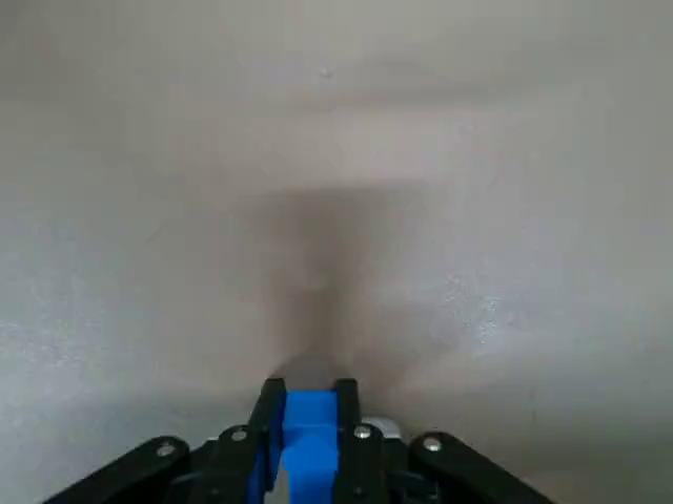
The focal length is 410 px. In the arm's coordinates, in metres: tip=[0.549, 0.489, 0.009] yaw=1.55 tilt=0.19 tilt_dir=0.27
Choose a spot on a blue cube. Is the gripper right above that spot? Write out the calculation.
Blue cube: at (307, 428)
Spot straight below the gripper: (315, 396)
Error right in the image: about -0.002 m
Error up in the image: about 0.006 m, ignoring height (the point only appears below the landing spot because of the viewpoint)
Image right, in the arm's axes = (cos(yaw), sin(yaw)) = (cos(1.55), sin(1.55)) = (0.021, 1.000)
Image up, in the arm's axes = (-sin(yaw), cos(yaw)) = (-1.000, 0.021)
Move = error right * image right + error up * image up = -0.002 * (0.021, 1.000) + 0.006 * (-1.000, 0.021) = (-0.006, -0.002) m
New position = tip + move = (0.549, 0.489) + (-0.006, -0.002) = (0.543, 0.487) m
Distance to move = sqrt((-0.006)^2 + (-0.002)^2) = 0.006 m
Lined up (within 0.02 m)? 0.006 < 0.02, so yes
